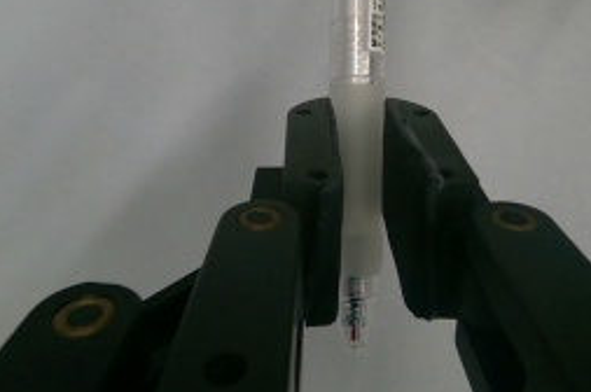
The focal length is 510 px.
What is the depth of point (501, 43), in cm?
16.5
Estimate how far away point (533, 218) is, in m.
0.074
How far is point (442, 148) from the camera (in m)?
0.087
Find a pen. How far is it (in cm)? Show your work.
Position in the image: (358, 92)
Edge pixels: (333, 101), (384, 99)
Size in pixels = sqrt((384 - 333)**2 + (101 - 99)**2) = 51 px
Real size ~ 1.0 cm
Distance from the camera = focal length * real size / size in pixels = 510 * 1.0 / 51 = 10.0 cm
